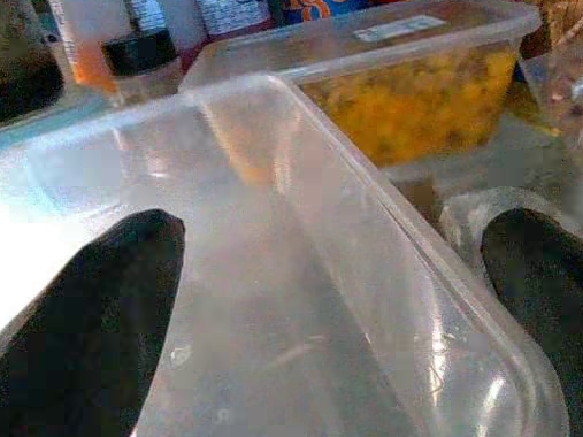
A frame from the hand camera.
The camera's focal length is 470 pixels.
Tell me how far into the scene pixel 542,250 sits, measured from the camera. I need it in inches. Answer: That's 3.1 inches.
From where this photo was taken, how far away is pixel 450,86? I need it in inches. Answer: Approximately 8.4 inches.
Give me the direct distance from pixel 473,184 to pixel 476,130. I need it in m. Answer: That's roughly 0.042 metres.
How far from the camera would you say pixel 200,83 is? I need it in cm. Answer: Estimated at 21.4 centimetres.
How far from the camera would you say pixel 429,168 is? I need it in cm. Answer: About 25.6 centimetres.
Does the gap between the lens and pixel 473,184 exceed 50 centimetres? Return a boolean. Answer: false
